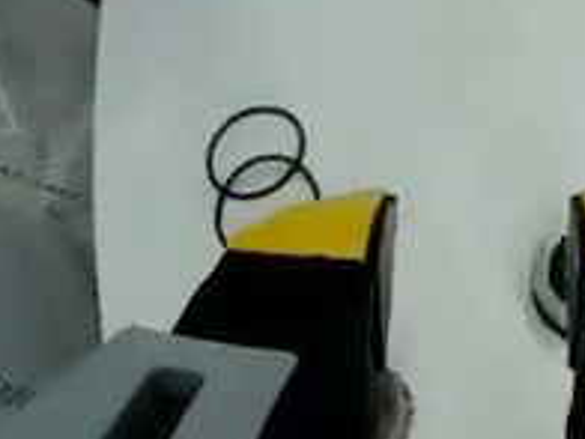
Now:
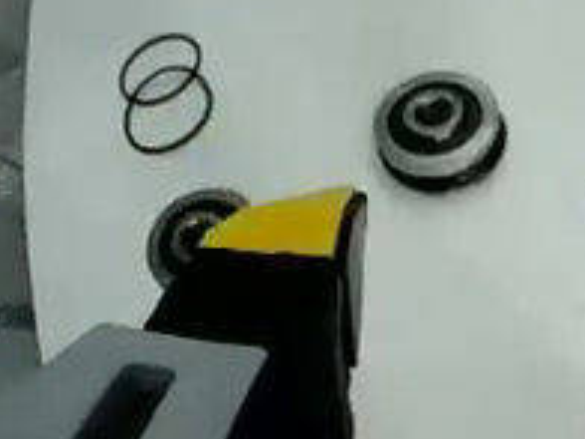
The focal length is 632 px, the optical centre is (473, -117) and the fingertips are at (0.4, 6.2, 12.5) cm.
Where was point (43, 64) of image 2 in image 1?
[112, 71]
